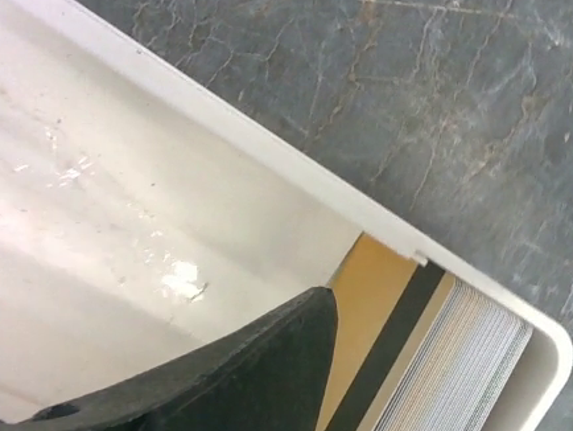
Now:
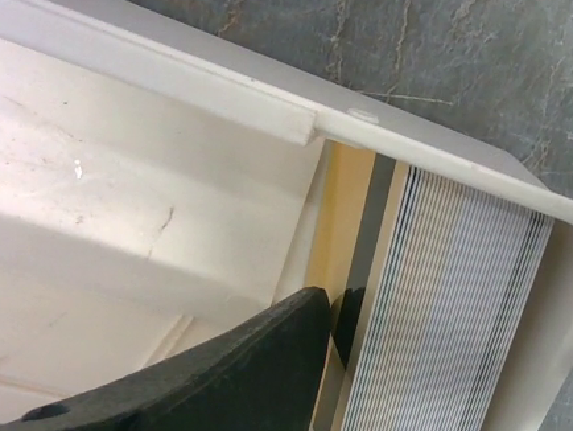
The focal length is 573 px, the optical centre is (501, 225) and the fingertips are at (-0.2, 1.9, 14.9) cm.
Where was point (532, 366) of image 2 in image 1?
out of view
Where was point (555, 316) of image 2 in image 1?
[517, 405]
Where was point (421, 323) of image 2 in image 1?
[428, 400]
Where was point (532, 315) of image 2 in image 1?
[503, 398]
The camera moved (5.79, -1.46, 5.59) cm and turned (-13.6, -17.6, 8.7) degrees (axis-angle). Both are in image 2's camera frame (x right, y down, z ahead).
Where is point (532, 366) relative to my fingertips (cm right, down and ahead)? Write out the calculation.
In image 1: out of view, so can't triangulate
Estimated depth ≈ 13.4 cm
Right of the camera = (x − centre x) × depth / focal length = (532 − 501) × 13.4 / 573 = 0.7 cm
Down from the camera = (y − centre y) × depth / focal length = (366 − 225) × 13.4 / 573 = 3.3 cm
Offset = (right, down, depth) − fingertips = (0.7, 3.3, 13.4) − (-0.2, 1.9, 14.9) = (0.9, 1.4, -1.5) cm
Between the fingers? yes
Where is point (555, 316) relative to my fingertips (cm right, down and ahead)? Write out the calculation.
In image 1: (517, 405)
Lens distortion: small
Corrected for the turn = (517, 405) rotated by (13.6, 17.6, -8.7) degrees = (714, 251)
Parallax in x = 714 − 555 = 159 px
Pixels from centre = 714 − 501 = 213 px
Depth = (focal length × move right − pixels from centre × move ahead) / parallax = (573 × 5.79 − 213 × 5.59) / 159 = (3317.67 − 1190.67) / 159 = 2127 / 159 = 13.4 cm
Right of the camera = (x − centre x) × depth / focal length = (555 − 501) × 13.4 / 573 = 1.3 cm
Down from the camera = (y − centre y) × depth / focal length = (316 − 225) × 13.4 / 573 = 2.1 cm
Offset = (right, down, depth) − fingertips = (1.3, 2.1, 13.4) − (-0.2, 1.9, 14.9) = (1.5, 0.2, -1.5) cm
Between the fingers? yes
